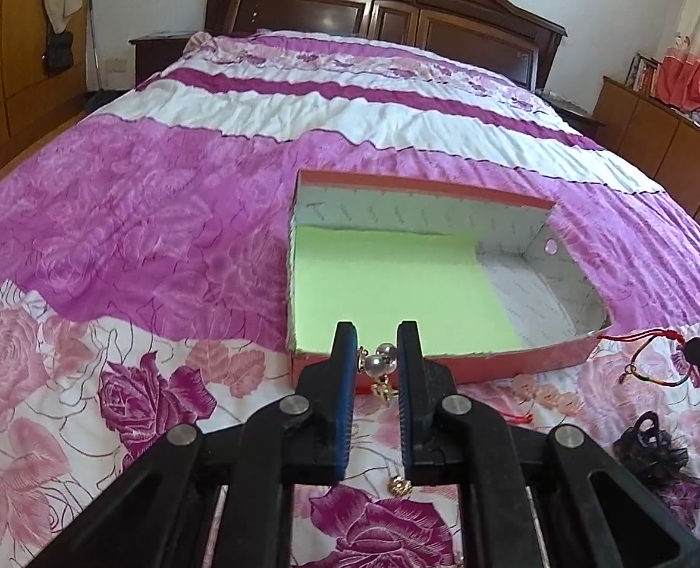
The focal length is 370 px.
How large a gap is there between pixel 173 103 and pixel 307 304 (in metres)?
0.569

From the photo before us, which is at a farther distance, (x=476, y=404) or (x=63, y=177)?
(x=63, y=177)

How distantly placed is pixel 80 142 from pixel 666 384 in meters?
0.837

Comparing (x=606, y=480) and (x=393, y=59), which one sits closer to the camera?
(x=606, y=480)

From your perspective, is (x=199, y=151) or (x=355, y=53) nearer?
(x=199, y=151)

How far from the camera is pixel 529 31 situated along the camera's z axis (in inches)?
60.42

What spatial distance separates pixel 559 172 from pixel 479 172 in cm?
28.3

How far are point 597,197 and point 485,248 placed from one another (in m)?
0.420

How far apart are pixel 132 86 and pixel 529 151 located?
2.210m

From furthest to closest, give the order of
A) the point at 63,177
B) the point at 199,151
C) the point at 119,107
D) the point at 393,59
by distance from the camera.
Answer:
the point at 393,59
the point at 119,107
the point at 199,151
the point at 63,177

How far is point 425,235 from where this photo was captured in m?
0.365

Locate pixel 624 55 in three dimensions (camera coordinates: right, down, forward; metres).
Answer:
(1.845, -1.497, 1.569)

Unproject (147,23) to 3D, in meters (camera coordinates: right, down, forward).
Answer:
(-1.217, -1.449, 1.465)

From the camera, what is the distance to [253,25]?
1.461m

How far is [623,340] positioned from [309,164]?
446 mm

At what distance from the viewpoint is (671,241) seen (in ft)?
1.729

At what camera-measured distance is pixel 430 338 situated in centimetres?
29.8

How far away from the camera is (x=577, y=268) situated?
324 mm

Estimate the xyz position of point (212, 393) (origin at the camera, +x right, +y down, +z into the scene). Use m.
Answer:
(-0.091, 0.074, 0.223)

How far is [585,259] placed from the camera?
16.18 inches

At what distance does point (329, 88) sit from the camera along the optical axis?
0.833 m

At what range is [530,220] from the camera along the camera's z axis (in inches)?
14.04

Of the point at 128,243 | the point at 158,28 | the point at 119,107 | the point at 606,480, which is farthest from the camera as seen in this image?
the point at 158,28
